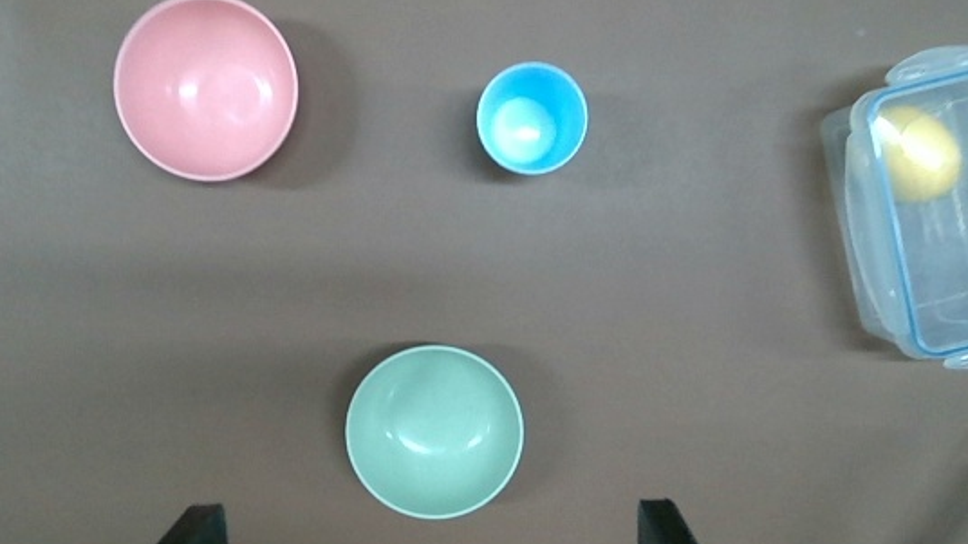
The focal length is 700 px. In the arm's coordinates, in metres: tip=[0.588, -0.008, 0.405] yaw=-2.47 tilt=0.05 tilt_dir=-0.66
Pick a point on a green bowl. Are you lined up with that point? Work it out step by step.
Green bowl: at (434, 432)
Spot straight below the gripper: (470, 296)
Error right in the image ~ -0.031 m
Error up in the image ~ -0.110 m
Image right, in the arm's axes = (cos(yaw), sin(yaw)) = (cos(-2.47), sin(-2.47)) = (-0.783, -0.622)
Image up, in the arm's axes = (-sin(yaw), cos(yaw)) = (0.622, -0.783)
Move = error right * image right + error up * image up = -0.031 * (-0.783, -0.622) + (-0.110) * (0.622, -0.783) = (-0.044, 0.105) m
Goal = tip + move = (0.588, -0.008) + (-0.044, 0.105) = (0.544, 0.097) m
Length of the move = sqrt((-0.044)**2 + 0.105**2) = 0.114 m
Lined up (within 0.02 m)? 0.114 >= 0.02, so no
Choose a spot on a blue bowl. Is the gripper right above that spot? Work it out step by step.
Blue bowl: at (531, 109)
Spot straight below the gripper: (470, 296)
Error right in the image ~ 0.051 m
Error up in the image ~ 0.148 m
Image right, in the arm's axes = (cos(yaw), sin(yaw)) = (cos(-2.47), sin(-2.47)) = (-0.783, -0.622)
Image up, in the arm's axes = (-sin(yaw), cos(yaw)) = (0.622, -0.783)
Move = error right * image right + error up * image up = 0.051 * (-0.783, -0.622) + 0.148 * (0.622, -0.783) = (0.052, -0.148) m
Goal = tip + move = (0.588, -0.008) + (0.052, -0.148) = (0.640, -0.156) m
Length of the move = sqrt(0.052**2 + (-0.148)**2) = 0.157 m
Lined up (within 0.02 m)? 0.157 >= 0.02, so no
